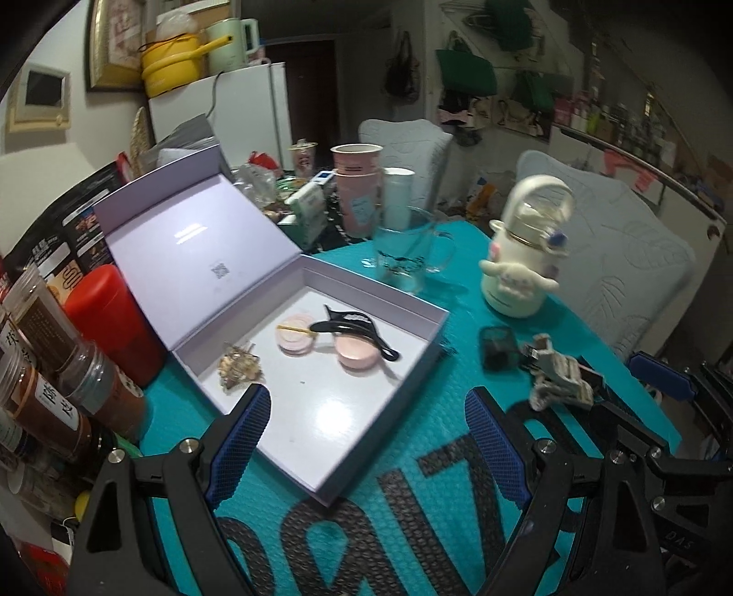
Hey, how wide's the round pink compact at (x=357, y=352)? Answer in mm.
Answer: 46 mm.
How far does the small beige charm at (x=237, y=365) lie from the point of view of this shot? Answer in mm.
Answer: 287 mm.
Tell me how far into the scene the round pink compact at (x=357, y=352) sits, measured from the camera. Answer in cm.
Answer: 29.8 cm.
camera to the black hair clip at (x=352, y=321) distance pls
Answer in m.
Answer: 0.313 m.
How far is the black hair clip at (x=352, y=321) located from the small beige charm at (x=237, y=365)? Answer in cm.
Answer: 13.9 cm.
